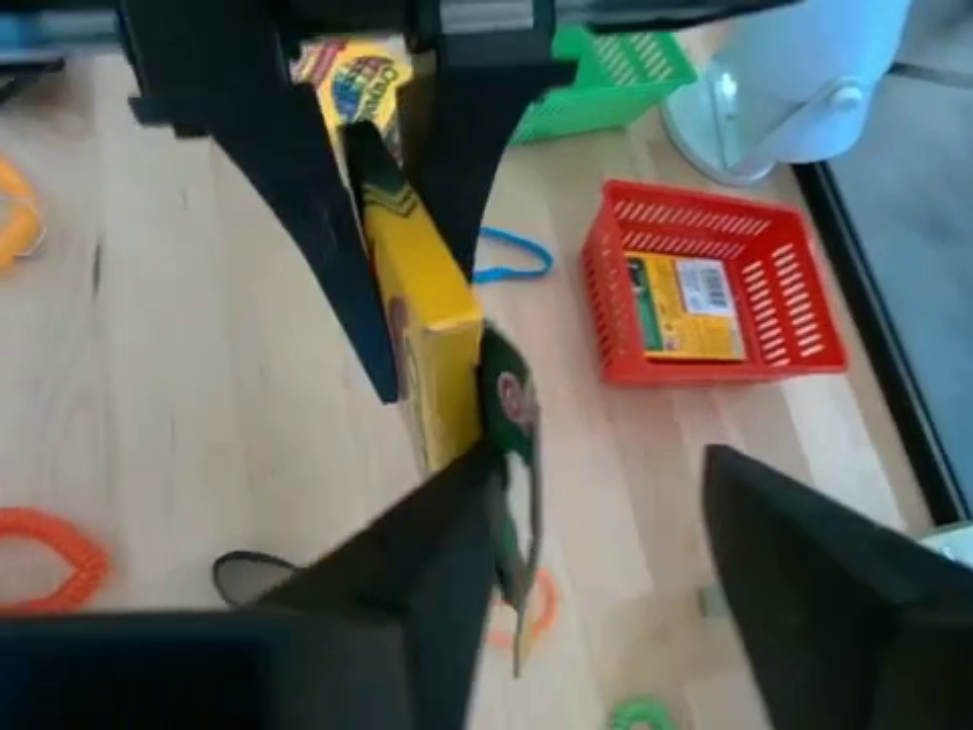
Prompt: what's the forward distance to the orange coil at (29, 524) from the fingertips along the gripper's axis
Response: 109 mm

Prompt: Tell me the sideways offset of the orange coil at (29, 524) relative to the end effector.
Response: left: 202 mm

